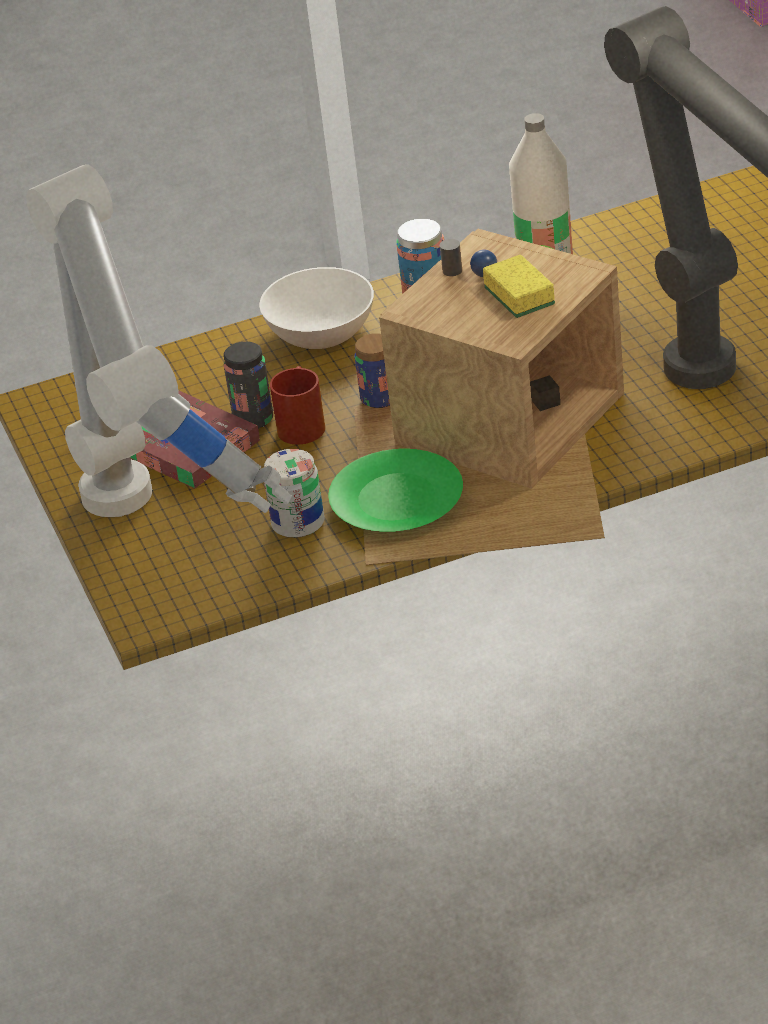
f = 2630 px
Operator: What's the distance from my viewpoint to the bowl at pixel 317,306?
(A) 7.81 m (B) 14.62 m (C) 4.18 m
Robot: (C) 4.18 m
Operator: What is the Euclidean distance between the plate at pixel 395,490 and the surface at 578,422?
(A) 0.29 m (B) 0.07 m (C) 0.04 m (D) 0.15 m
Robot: (A) 0.29 m
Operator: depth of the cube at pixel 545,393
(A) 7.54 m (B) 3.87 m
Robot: (B) 3.87 m
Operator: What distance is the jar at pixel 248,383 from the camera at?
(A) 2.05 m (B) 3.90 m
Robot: (B) 3.90 m
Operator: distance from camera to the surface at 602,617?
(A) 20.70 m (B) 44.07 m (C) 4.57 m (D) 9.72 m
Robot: (C) 4.57 m
